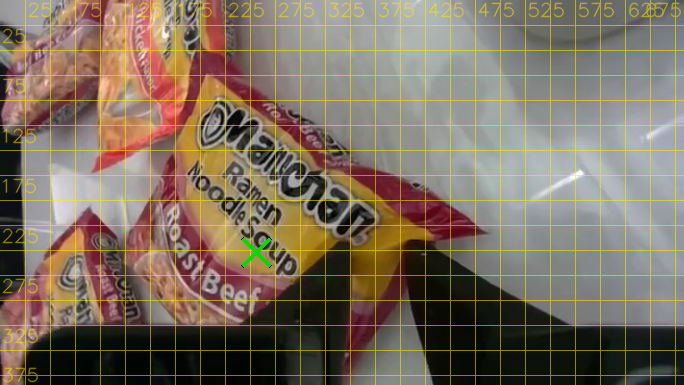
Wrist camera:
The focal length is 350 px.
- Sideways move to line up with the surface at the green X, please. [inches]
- 1.6in left
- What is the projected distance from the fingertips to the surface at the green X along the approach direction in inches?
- 0.3in
